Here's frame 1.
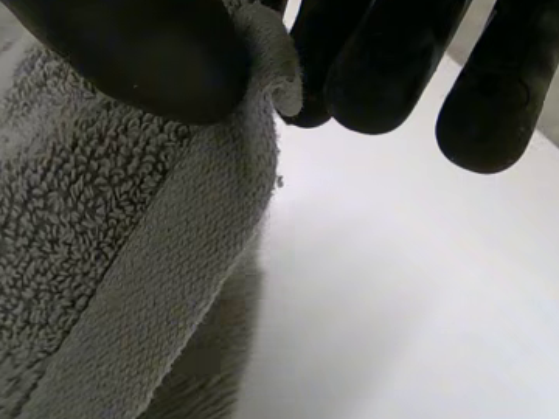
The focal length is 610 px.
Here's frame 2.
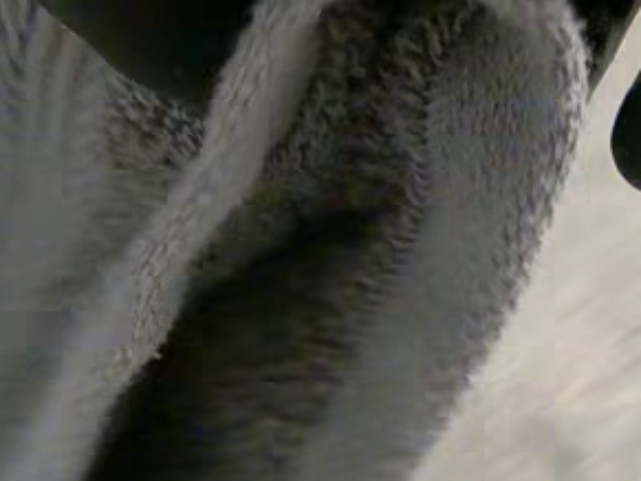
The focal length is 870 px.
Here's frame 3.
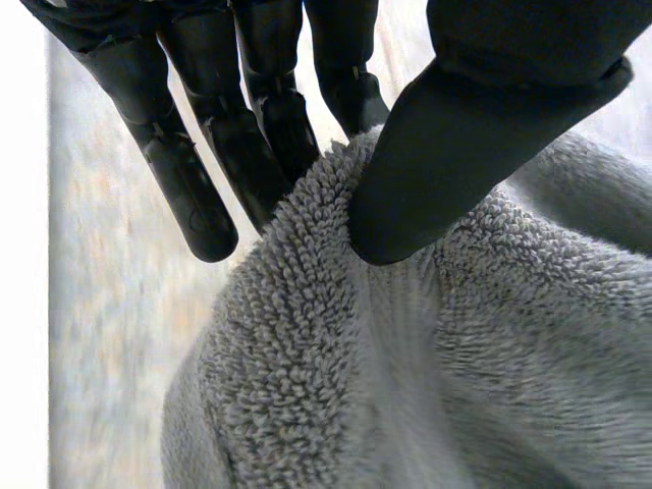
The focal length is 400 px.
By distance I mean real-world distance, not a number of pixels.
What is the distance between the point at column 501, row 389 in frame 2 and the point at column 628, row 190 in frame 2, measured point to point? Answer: Between the point at column 501, row 389 in frame 2 and the point at column 628, row 190 in frame 2, the distance is 6.8in.
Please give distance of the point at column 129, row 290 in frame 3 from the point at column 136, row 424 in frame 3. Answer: The 3D distance between the point at column 129, row 290 in frame 3 and the point at column 136, row 424 in frame 3 comes to 7.2in.
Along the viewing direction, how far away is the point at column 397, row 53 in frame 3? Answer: Along the camera's viewing axis, the point at column 397, row 53 in frame 3 is 27.2in out.
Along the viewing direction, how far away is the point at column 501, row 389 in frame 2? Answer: The camera is separated from the point at column 501, row 389 in frame 2 by 22.0in.
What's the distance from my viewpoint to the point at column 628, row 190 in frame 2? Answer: Along the camera's viewing axis, the point at column 628, row 190 in frame 2 is 23.7in out.
